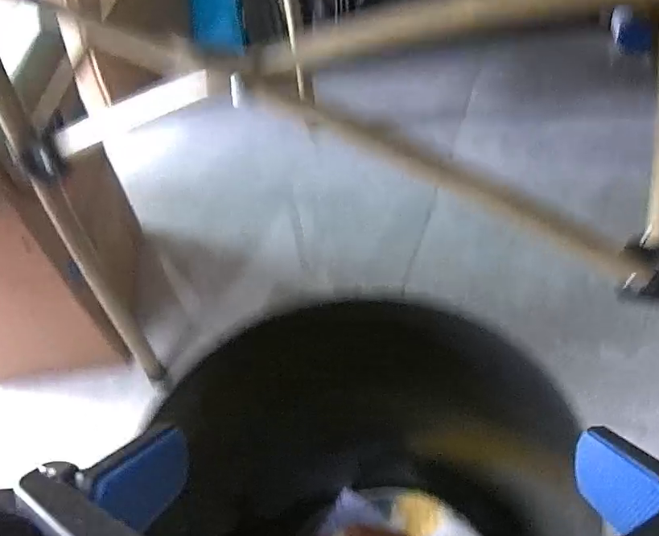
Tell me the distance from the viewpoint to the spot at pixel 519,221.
25.3 centimetres
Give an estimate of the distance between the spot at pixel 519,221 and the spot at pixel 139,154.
76.1 centimetres
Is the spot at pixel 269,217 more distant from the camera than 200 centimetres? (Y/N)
N
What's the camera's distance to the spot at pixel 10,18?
52.5 centimetres
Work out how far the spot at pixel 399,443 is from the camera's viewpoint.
42.5 centimetres
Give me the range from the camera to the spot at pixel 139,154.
89.2 centimetres
